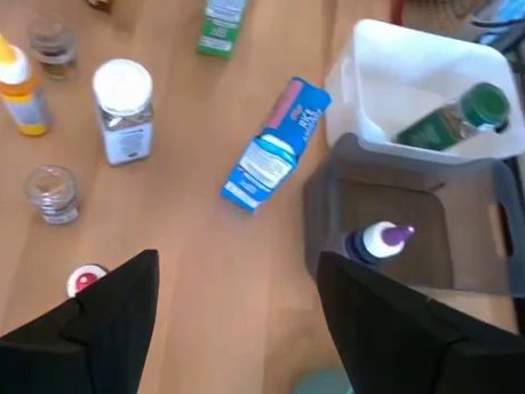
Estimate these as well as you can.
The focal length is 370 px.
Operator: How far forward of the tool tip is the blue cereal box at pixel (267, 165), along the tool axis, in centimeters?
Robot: I'd say 19.2 cm.
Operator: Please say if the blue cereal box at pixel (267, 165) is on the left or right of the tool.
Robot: Right, no doubt.
